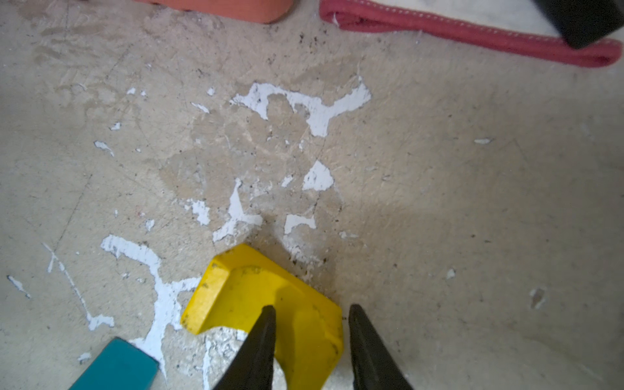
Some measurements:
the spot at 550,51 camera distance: 10 centimeters
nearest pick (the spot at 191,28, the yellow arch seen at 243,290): The yellow arch seen at 243,290
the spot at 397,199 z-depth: 11 centimeters
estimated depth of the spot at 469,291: 10 centimeters
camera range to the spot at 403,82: 11 centimeters
